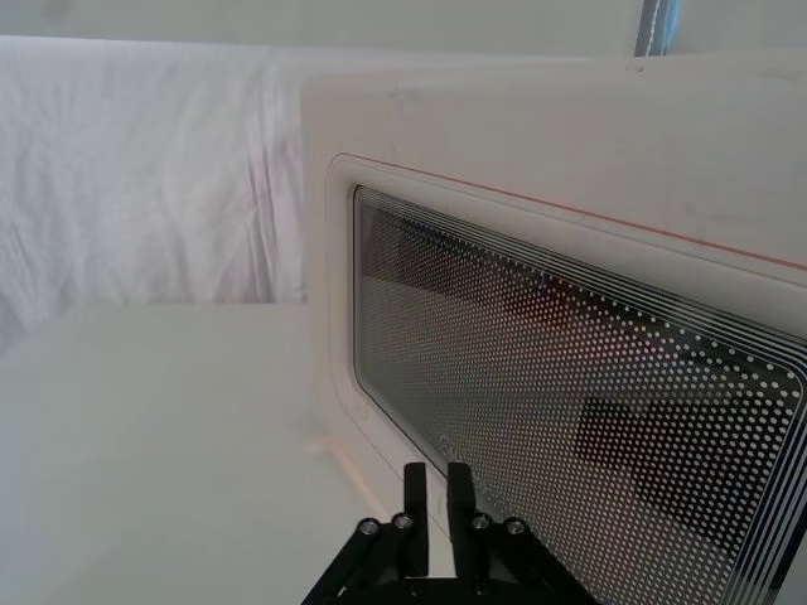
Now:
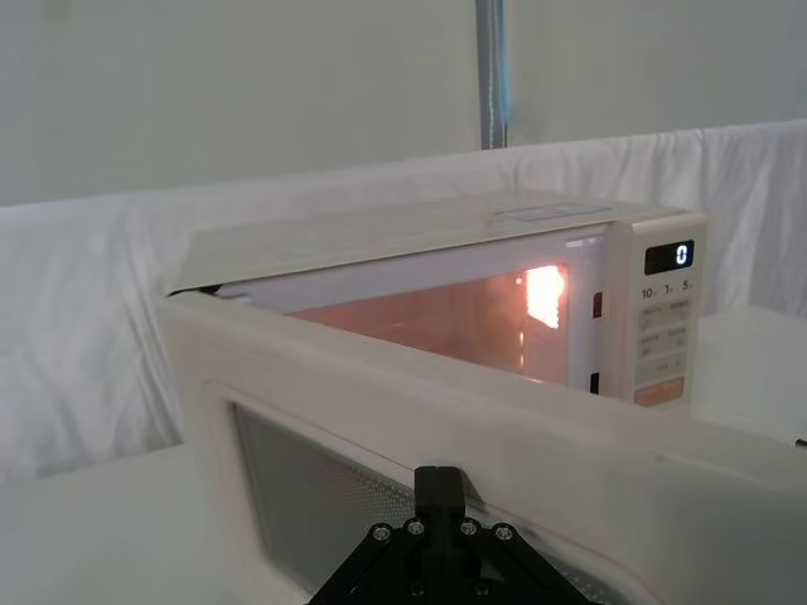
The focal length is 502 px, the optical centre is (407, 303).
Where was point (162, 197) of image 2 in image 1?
[299, 53]
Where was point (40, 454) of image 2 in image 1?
[154, 289]
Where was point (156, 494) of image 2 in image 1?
[250, 336]
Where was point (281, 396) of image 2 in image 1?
[424, 140]
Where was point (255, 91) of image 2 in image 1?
out of view
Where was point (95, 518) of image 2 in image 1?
[194, 342]
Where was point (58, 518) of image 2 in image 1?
[163, 336]
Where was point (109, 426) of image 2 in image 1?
[215, 276]
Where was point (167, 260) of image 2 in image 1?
[293, 119]
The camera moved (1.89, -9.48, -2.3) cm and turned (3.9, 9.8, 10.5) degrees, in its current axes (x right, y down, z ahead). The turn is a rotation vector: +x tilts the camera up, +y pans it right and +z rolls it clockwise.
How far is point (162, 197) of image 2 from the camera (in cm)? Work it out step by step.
Same point in image 1: (299, 53)
Lens distortion: small
Corrected for the turn = (299, 53) rotated by (-3.9, -9.8, -10.5) degrees = (167, 113)
Disparity in y = 113 - 197 = -84 px
Pixels from centre = 113 - 303 = -190 px
Depth = (focal length · move down - pixels from centre · move ahead) / disparity = (502 · (-9.48) - (-190) · (-2.3)) / (-84) = (-4758.96 - 437) / (-84) = -5195.96 / (-84) = 61.9 cm
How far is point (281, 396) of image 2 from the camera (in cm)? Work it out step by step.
Same point in image 1: (424, 140)
Lens distortion: small
Corrected for the turn = (424, 140) rotated by (-3.9, -9.8, -10.5) degrees = (312, 182)
Disparity in y = 182 - 396 = -214 px
Pixels from centre = 182 - 303 = -121 px
Depth = (focal length · move down - pixels from centre · move ahead) / disparity = (502 · (-9.48) - (-121) · (-2.3)) / (-214) = (-4758.96 - 278.3) / (-214) = -5037.26 / (-214) = 23.5 cm
